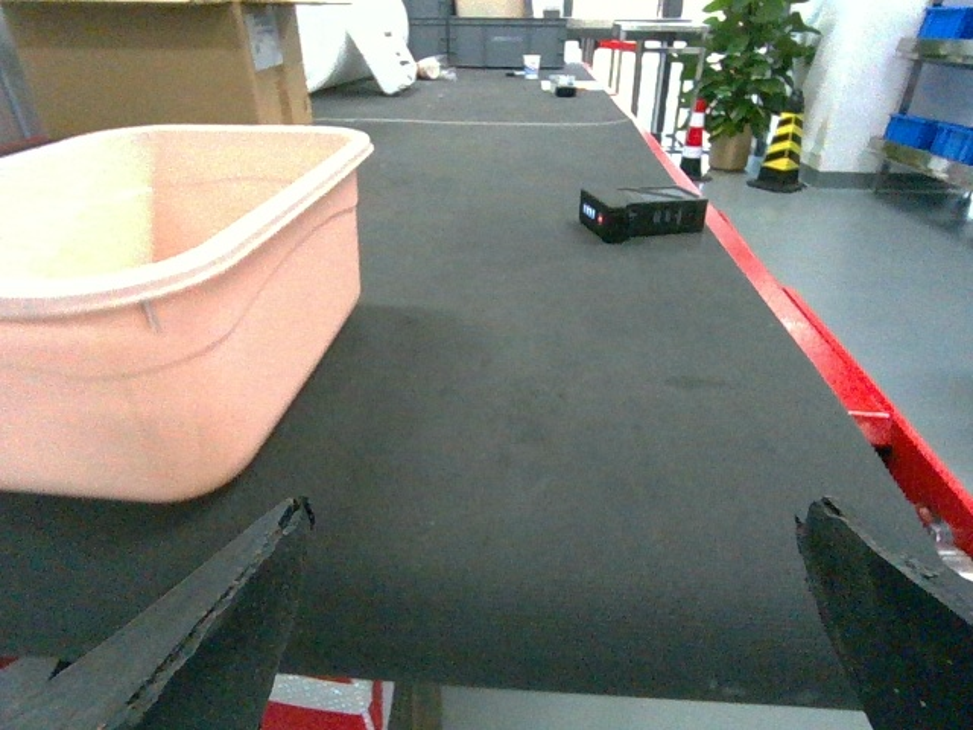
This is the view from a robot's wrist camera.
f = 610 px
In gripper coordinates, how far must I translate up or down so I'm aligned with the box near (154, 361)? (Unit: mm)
down 56 millimetres

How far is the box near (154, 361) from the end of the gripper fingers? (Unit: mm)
228 millimetres

